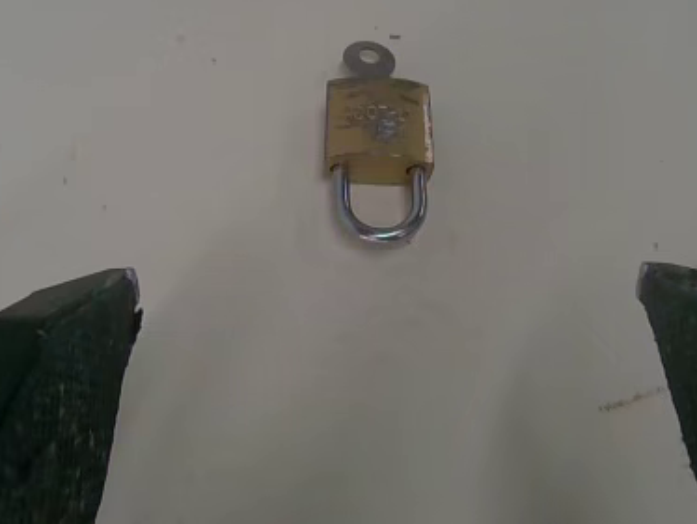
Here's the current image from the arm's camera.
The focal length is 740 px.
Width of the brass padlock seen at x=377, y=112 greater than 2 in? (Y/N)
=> N
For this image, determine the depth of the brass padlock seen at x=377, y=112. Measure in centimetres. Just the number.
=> 16.2
